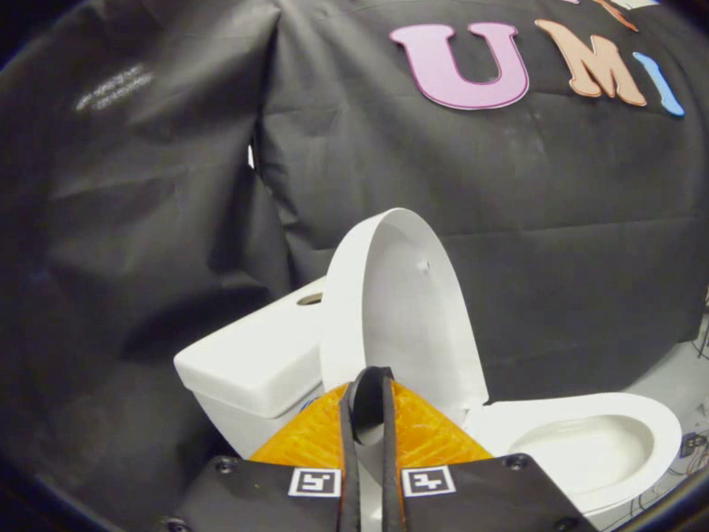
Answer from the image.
Quick check: how far is the tank located at (259, 360) from the bowl located at (588, 447)?
0.533 metres
In this picture, how far from the camera is the bowl located at (588, 447)?
0.284 metres
Could you estimate how far the tank located at (259, 360) is from the camera?
0.185 metres
Give me the range from the camera to the spot at pixel (605, 308).
0.576 metres
Please determine how far apart the spot at pixel (322, 459) and the spot at pixel (560, 417) are.
0.490 metres
Compute the depth of the spot at pixel (232, 262) in camera coordinates.
0.434 metres
Is it the case that the spot at pixel (560, 417) lies farther from the camera than the spot at pixel (487, 304)?
No
Checking: how far is the spot at pixel (322, 459) from my camera right now?
0.077 metres
